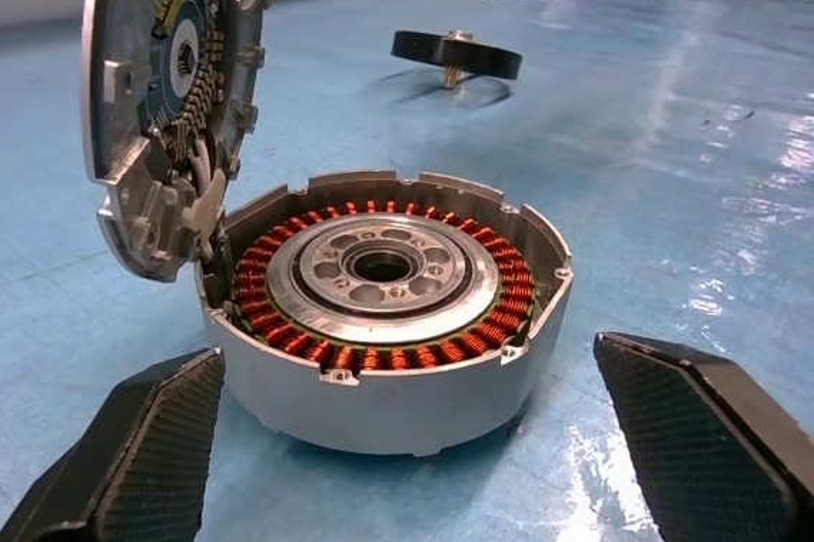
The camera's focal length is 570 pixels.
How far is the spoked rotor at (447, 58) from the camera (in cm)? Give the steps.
True size ≈ 7.1 cm
Opposite edges: (399, 57), (521, 61)
Size in pixels = sqrt((521 - 399)^2 + (61 - 57)^2) = 122 px
Depth = focal length * true size / size in pixels = 570 * 7.1 / 122 = 33.2 cm
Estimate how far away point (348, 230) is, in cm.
15.5
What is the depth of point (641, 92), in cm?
34.7
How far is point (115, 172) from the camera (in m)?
0.087
